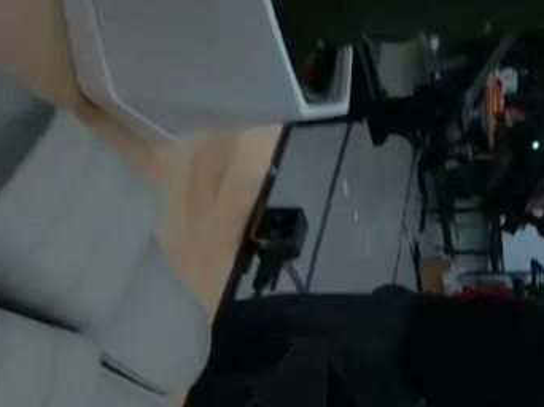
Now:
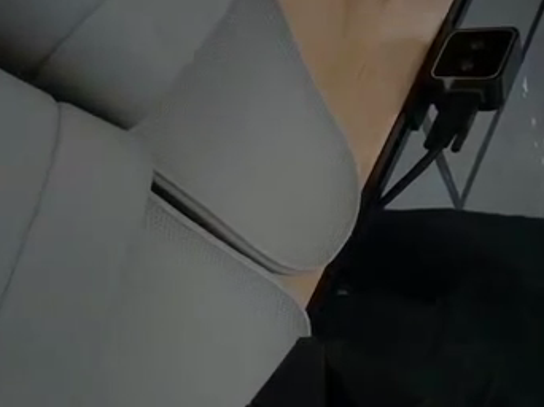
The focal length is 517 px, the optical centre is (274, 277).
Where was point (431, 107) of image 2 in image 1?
[255, 256]
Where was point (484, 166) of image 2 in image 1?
[322, 256]
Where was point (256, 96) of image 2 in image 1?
[140, 284]
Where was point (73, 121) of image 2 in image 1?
[58, 338]
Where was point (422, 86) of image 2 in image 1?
[247, 245]
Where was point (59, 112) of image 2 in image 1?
[51, 334]
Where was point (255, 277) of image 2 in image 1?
[148, 398]
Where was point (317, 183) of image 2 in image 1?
[182, 329]
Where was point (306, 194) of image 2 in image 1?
[176, 338]
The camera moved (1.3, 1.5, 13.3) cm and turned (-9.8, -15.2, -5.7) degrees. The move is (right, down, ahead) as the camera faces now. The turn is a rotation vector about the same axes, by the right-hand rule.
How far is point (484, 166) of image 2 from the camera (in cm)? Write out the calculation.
Match in image 1: (322, 256)
Lens distortion: small
Corrected for the turn = (322, 256) rotated by (9.8, 15.2, 5.7) degrees = (477, 174)
Shift in y = 174 - 166 = 8 px, too small to triangulate
Depth by eye: about 244.2 cm
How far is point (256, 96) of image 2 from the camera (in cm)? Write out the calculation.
Match in image 1: (140, 284)
Lens distortion: small
Corrected for the turn = (140, 284) rotated by (9.8, 15.2, 5.7) degrees = (284, 189)
Shift in y = 189 - 96 = 93 px
Pixels from centre = 189 - 277 = -88 px
Depth = (focal length * move down - pixels from centre * move ahead) / shift = (517 * 1.5 - (-88) * 13.3) / 93 = (775.5 - (-1170.4)) / 93 = 1945.9 / 93 = 20.9 cm
